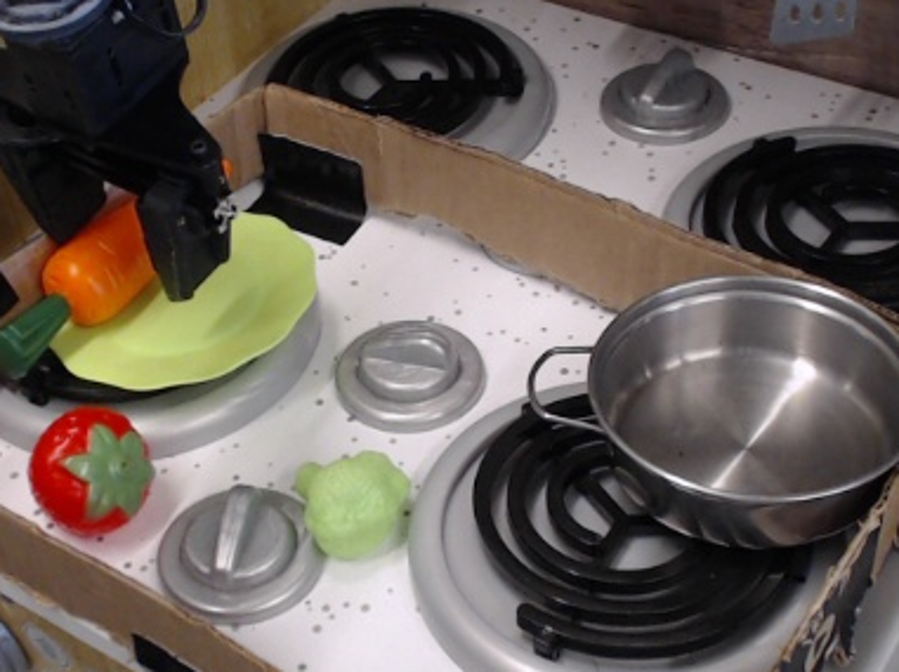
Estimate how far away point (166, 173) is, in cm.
43.7
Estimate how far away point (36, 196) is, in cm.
48.0
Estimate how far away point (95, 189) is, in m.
0.50
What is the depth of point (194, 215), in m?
0.44
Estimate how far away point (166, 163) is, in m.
0.42
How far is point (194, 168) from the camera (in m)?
0.42
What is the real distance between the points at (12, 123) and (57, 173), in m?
0.03
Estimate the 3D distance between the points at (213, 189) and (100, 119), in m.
0.04
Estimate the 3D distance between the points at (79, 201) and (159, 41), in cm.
8.2
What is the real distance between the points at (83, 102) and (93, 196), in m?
0.08
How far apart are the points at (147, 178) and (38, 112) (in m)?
0.04
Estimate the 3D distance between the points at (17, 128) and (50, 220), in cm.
3.7
